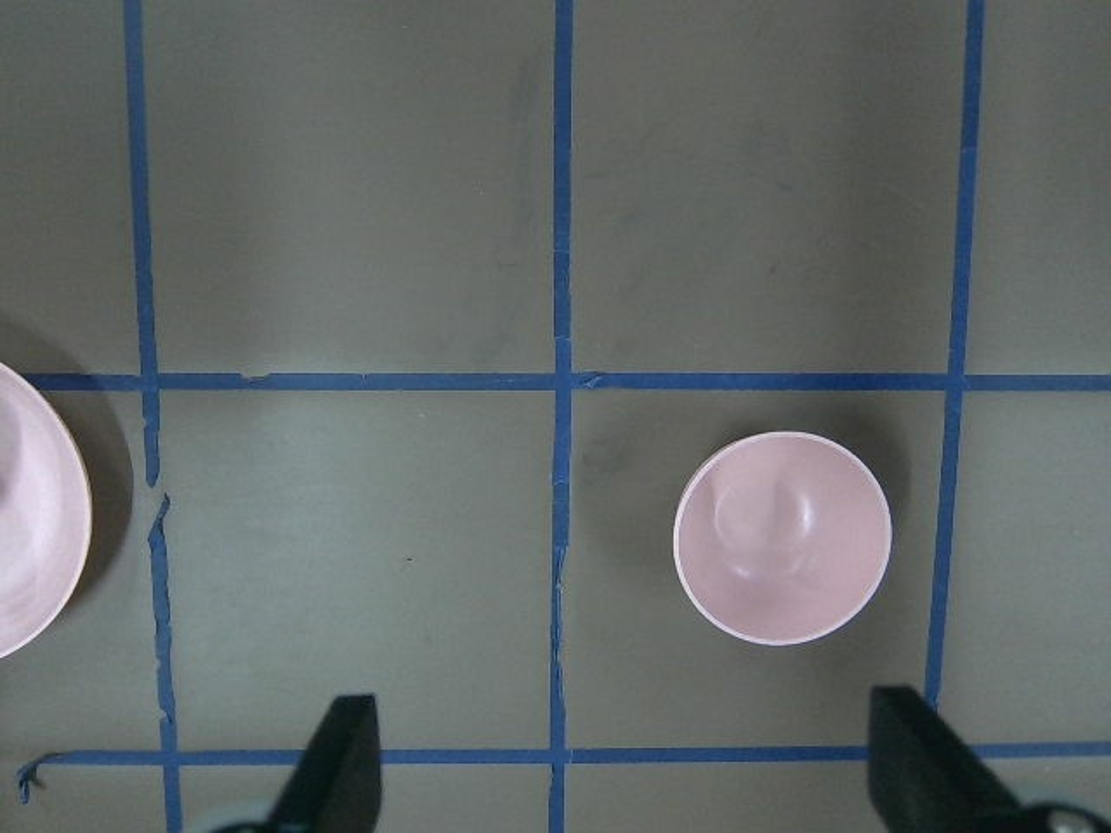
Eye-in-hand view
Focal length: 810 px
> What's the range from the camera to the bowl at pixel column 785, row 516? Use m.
Depth: 0.492 m.
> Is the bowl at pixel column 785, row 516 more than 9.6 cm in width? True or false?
True
